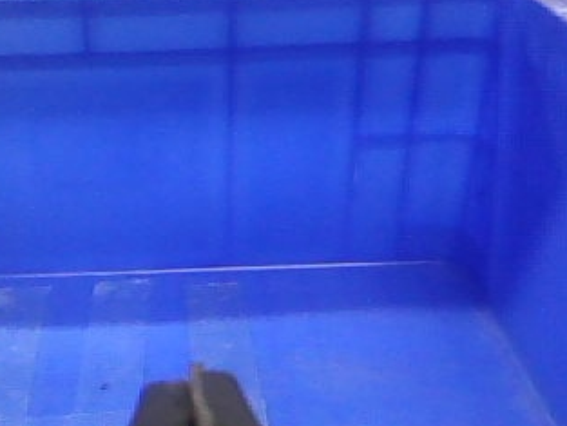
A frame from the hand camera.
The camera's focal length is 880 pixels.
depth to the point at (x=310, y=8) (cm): 40.8
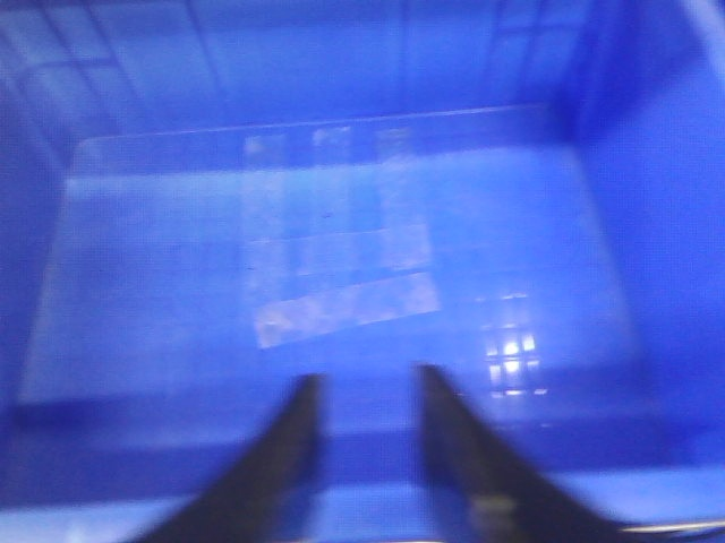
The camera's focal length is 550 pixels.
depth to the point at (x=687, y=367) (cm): 29.4
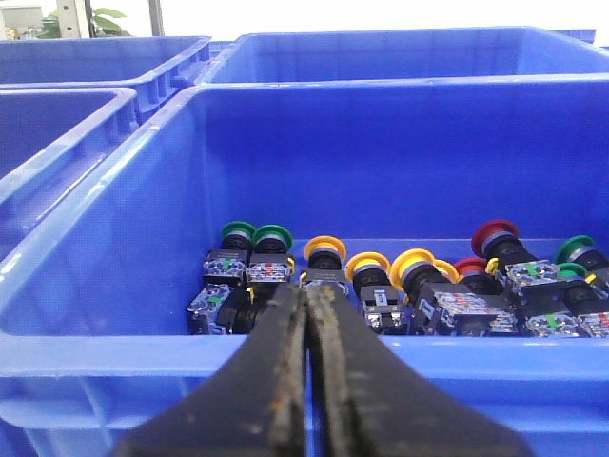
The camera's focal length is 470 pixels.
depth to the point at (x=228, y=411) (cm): 6.1
